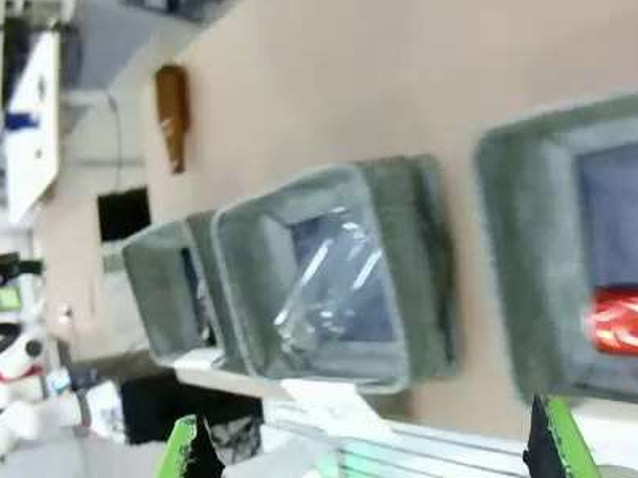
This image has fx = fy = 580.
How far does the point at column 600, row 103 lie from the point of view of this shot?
approx. 33.1cm

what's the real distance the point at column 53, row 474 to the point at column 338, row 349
approx. 475.7cm

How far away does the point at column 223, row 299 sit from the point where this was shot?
approx. 78.2cm

